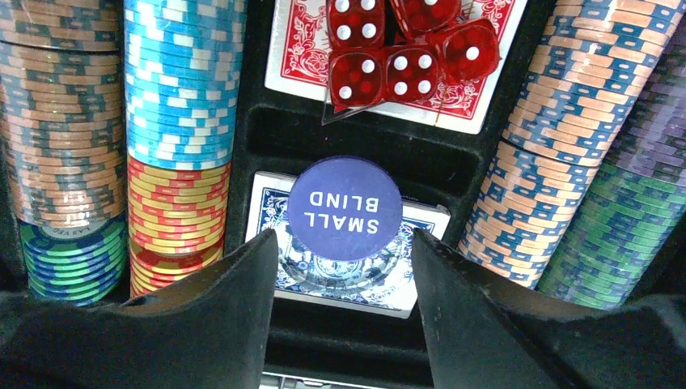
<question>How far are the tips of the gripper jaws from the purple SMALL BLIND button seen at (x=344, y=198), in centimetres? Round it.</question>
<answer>2</answer>
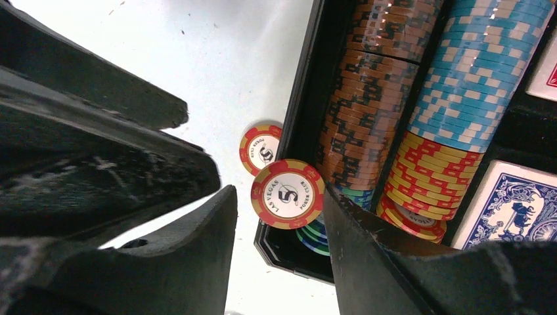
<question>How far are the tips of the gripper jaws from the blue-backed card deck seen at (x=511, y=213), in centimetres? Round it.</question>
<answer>13</answer>
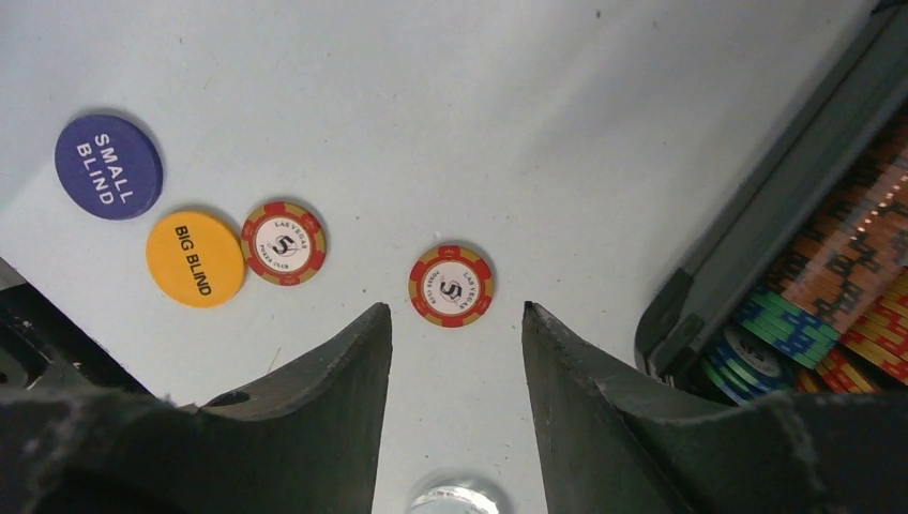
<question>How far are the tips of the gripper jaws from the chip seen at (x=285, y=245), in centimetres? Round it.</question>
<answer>11</answer>
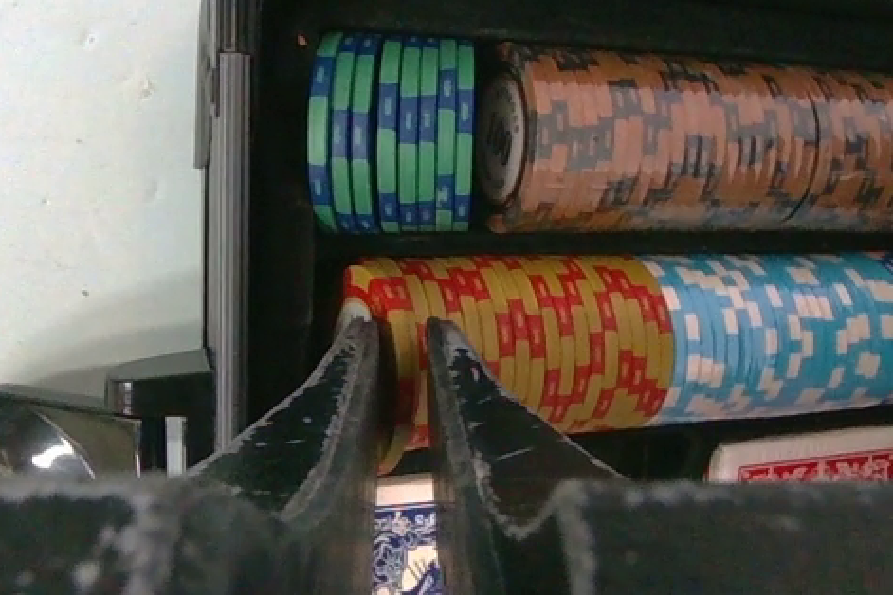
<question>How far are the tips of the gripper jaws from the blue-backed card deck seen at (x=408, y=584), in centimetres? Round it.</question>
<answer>7</answer>
